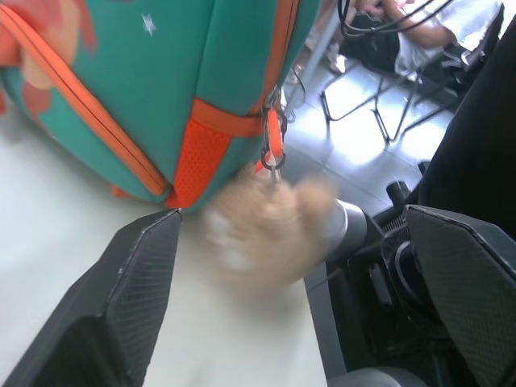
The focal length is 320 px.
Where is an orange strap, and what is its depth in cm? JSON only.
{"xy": [74, 92], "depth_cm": 17.1}
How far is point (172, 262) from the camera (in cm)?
9.5
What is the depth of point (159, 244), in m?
0.082
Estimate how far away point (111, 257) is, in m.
0.069
